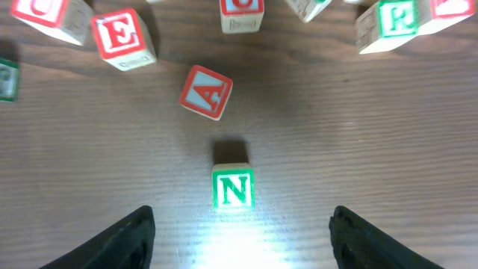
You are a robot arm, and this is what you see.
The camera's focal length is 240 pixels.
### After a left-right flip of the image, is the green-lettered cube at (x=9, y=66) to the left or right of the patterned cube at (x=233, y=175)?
Right

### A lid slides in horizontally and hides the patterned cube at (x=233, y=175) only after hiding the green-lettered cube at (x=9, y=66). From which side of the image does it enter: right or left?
Left

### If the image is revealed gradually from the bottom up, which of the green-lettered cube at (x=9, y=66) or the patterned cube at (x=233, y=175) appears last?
The green-lettered cube

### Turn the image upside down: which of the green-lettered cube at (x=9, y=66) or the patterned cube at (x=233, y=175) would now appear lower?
The green-lettered cube

